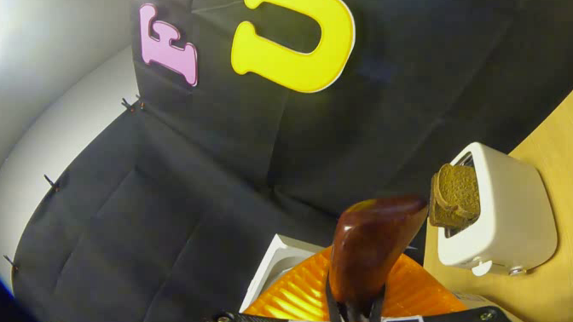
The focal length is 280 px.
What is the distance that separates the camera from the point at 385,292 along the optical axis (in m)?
0.09

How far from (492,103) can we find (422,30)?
230 mm

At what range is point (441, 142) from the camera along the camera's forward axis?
0.56m

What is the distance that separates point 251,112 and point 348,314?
0.68 metres

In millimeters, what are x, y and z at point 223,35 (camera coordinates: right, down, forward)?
(-178, -353, 625)

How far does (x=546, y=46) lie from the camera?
286mm

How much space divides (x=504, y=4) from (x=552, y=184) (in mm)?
386

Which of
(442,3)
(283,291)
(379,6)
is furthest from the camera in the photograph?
(379,6)

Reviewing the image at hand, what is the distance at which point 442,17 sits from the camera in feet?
1.22

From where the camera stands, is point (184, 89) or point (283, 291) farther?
point (184, 89)

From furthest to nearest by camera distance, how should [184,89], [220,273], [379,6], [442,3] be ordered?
[220,273] → [184,89] → [379,6] → [442,3]

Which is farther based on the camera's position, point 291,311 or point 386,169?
point 386,169

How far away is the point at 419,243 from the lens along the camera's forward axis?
0.71 metres

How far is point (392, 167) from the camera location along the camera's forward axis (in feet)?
2.15

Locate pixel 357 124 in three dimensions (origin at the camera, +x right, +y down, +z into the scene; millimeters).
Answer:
(167, -97, 626)

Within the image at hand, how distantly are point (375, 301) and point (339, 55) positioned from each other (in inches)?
21.41

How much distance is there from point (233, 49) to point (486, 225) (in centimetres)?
67.7

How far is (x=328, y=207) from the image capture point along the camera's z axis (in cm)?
80.5

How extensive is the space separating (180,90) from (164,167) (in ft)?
1.01

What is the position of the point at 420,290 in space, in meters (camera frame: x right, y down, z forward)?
(0.048, 0.060, 0.087)

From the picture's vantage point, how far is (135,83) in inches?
36.92

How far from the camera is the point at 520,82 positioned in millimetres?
369

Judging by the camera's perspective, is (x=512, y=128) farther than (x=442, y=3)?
Yes
